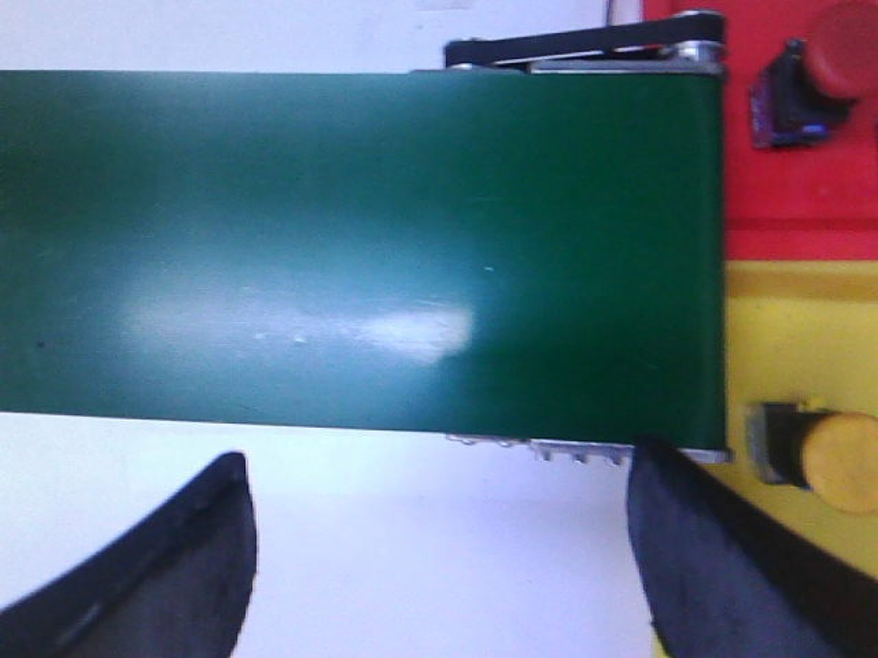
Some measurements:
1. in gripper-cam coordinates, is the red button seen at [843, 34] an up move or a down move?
up
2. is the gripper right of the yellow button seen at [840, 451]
No
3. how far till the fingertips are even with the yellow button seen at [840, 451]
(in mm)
124
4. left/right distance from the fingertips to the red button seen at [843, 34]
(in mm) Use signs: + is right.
+155
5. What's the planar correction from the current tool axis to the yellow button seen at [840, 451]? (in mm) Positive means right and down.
+148, +68
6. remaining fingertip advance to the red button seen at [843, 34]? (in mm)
189
